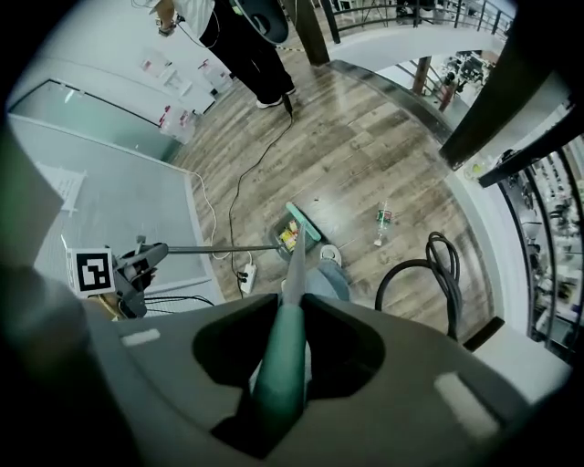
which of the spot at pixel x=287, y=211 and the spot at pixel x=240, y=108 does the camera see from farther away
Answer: My answer is the spot at pixel x=240, y=108.
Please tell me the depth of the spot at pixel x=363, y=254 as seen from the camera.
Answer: Looks like 650 mm.
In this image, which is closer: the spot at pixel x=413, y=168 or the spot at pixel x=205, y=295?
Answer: The spot at pixel x=413, y=168 is the nearer one.
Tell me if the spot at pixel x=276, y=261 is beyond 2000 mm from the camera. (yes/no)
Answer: no
